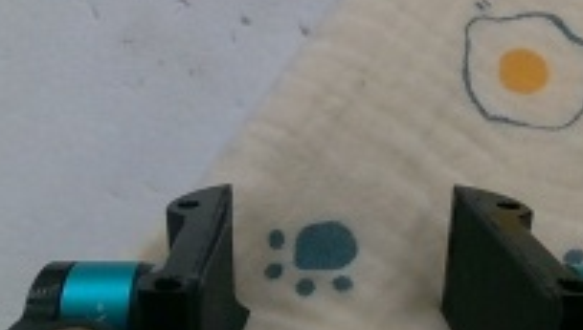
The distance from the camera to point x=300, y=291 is 9.1 cm.
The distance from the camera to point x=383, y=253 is 9.4 cm.
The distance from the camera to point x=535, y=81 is 12.4 cm.
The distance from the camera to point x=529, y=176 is 10.1 cm.
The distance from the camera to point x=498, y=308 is 7.7 cm.
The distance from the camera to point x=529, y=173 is 10.1 cm.
